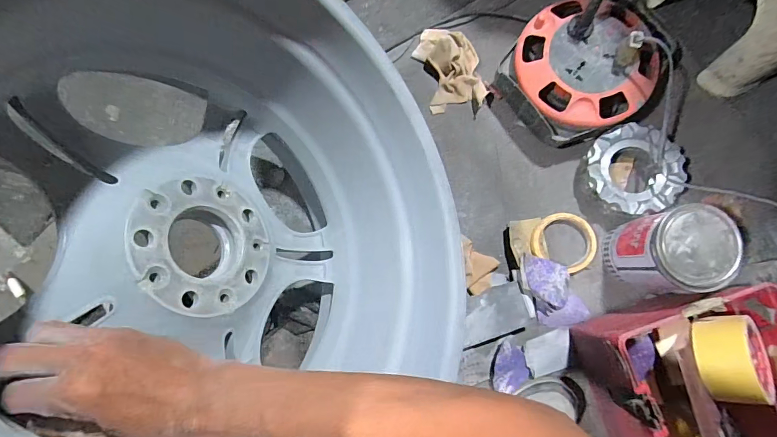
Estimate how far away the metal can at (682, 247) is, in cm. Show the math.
Edges: (602, 247), (743, 247)
True size ≈ 19.0 cm
Size in the image = 743 − 602 = 141 px
Focal length ≈ 390 px
Depth = focal length × true size ÷ size in the image = 390 × 19.0 ÷ 141 = 52.6 cm
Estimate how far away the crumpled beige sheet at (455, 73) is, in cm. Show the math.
Edges: (443, 29), (474, 118)
True size ≈ 15.4 cm
Size in the image = √((474 − 443)² + (118 − 29)²) = 94 px
Depth = focal length × true size ÷ size in the image = 390 × 15.4 ÷ 94 = 63.9 cm
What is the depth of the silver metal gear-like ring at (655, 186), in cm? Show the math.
Edges: (586, 168), (685, 168)
True size ≈ 14.8 cm
Size in the image = 685 − 586 = 99 px
Depth = focal length × true size ÷ size in the image = 390 × 14.8 ÷ 99 = 58.3 cm
